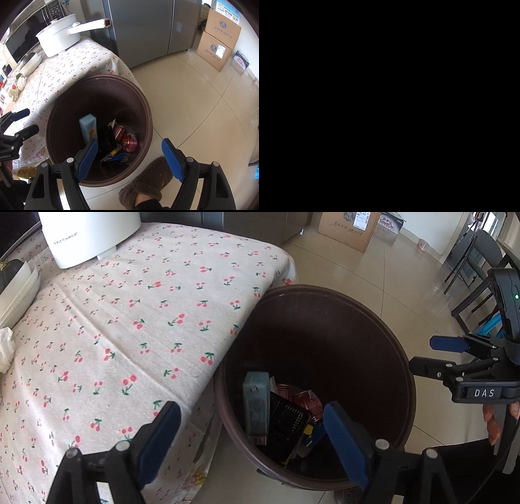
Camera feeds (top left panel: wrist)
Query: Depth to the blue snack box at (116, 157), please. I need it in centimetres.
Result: Close to 34.2 centimetres.
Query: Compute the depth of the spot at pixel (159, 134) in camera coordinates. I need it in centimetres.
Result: 44.5 centimetres from the camera.
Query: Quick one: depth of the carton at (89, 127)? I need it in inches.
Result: I'd say 12.2 inches.
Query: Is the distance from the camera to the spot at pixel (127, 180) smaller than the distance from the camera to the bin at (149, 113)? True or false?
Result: False
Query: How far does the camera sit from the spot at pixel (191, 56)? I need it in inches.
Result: The camera is 27.5 inches from the spot at pixel (191, 56).
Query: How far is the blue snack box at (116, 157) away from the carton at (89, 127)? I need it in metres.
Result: It's about 0.148 metres.
